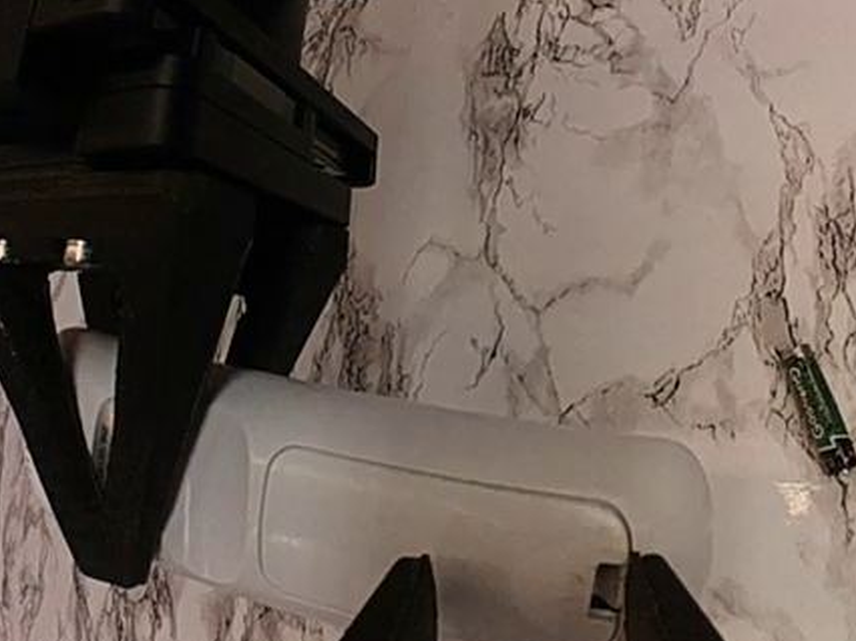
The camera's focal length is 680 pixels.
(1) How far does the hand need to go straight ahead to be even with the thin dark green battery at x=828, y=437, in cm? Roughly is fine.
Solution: 8 cm
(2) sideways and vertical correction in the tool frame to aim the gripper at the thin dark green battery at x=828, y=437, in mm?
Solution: 91 mm right / 44 mm down
